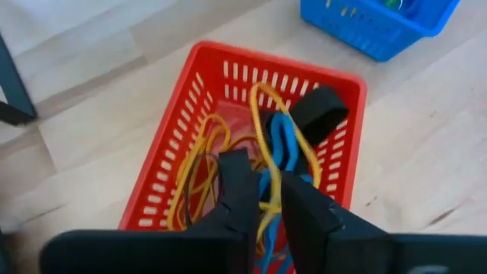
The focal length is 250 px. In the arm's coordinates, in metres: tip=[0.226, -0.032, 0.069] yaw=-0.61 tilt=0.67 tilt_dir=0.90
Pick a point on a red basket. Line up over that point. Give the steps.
Red basket: at (224, 68)
Where the gripper would land: (254, 198)
Error right in the picture: about -0.023 m
Error up in the picture: about 0.087 m
Picture right, in the arm's axes = (cos(yaw), sin(yaw)) = (cos(-0.61), sin(-0.61)) = (0.820, -0.573)
Picture up, in the arm's axes = (-sin(yaw), cos(yaw)) = (0.573, 0.820)
Move = error right * picture right + error up * picture up = -0.023 * (0.820, -0.573) + 0.087 * (0.573, 0.820) = (0.031, 0.085) m
New position = tip + move = (0.226, -0.032) + (0.031, 0.085) = (0.257, 0.053) m
Length of the move = sqrt(0.031^2 + 0.085^2) = 0.090 m
Lined up before moving (within 0.02 m)? 0.090 >= 0.02, so no
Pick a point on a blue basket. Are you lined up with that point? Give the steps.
Blue basket: at (379, 30)
Where the gripper would land: (254, 198)
Error right in the picture: about 0.093 m
Error up in the picture: about 0.120 m
Picture right, in the arm's axes = (cos(yaw), sin(yaw)) = (cos(-0.61), sin(-0.61)) = (0.820, -0.573)
Picture up, in the arm's axes = (-sin(yaw), cos(yaw)) = (0.573, 0.820)
Move = error right * picture right + error up * picture up = 0.093 * (0.820, -0.573) + 0.120 * (0.573, 0.820) = (0.145, 0.045) m
New position = tip + move = (0.226, -0.032) + (0.145, 0.045) = (0.371, 0.013) m
Length of the move = sqrt(0.145^2 + 0.045^2) = 0.152 m
Lined up (within 0.02 m)? 0.152 >= 0.02, so no
